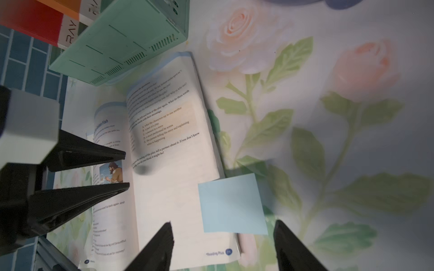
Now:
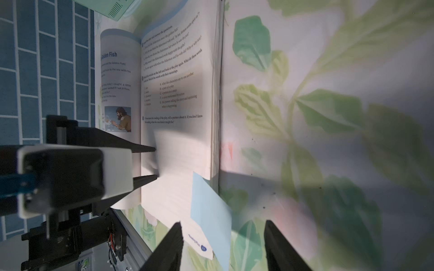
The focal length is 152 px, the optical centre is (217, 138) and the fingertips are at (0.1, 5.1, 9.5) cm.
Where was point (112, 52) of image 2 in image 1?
[104, 120]
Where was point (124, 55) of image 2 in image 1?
[113, 119]
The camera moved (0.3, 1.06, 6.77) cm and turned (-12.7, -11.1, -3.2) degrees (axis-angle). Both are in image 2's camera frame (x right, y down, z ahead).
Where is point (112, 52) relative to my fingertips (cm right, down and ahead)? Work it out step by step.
Match in image 1: (104, 120)
Lens distortion: small, but non-square pixels can throw off triangulation
Depth ~ 22.6 cm
Right of the camera ~ -15.5 cm
Down from the camera ~ -11.9 cm
Offset = (right, down, depth) - fingertips = (-15.5, -11.9, 22.6) - (0.1, 5.1, 9.5) = (-15.6, -17.0, 13.1) cm
Is that point where the fingertips would close? no
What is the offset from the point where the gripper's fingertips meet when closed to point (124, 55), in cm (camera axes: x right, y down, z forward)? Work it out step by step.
Match in image 1: (113, 119)
Lens distortion: small, but non-square pixels can throw off triangulation
Depth ~ 22.9 cm
Right of the camera ~ -13.9 cm
Down from the camera ~ -11.7 cm
Offset = (right, down, depth) - fingertips = (-13.9, -11.7, 22.9) - (0.1, 5.1, 9.5) = (-14.0, -16.8, 13.4) cm
Is that point where the fingertips would close? no
